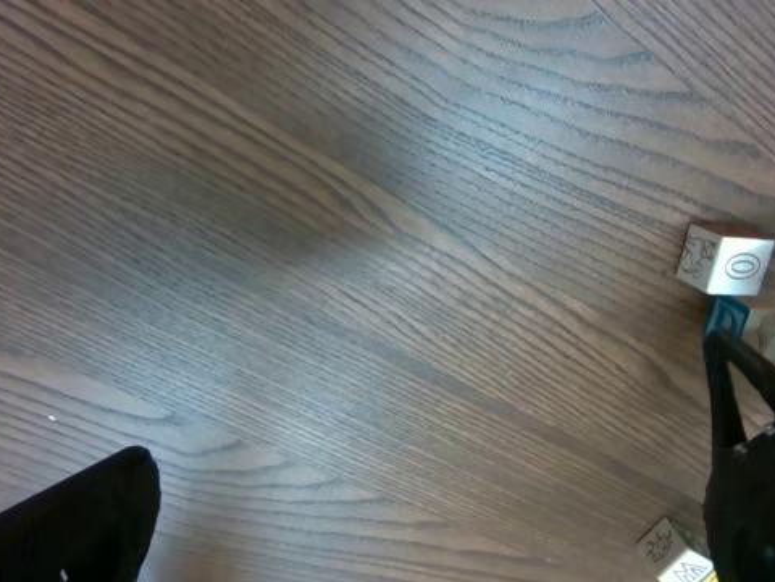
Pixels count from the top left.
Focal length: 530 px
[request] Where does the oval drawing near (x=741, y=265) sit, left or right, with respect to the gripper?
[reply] Right.
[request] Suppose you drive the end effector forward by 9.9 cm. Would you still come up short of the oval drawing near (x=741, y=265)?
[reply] Yes.
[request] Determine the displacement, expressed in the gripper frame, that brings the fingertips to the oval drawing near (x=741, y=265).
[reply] Right by 16.1 cm, down by 3.2 cm, forward by 17.2 cm.
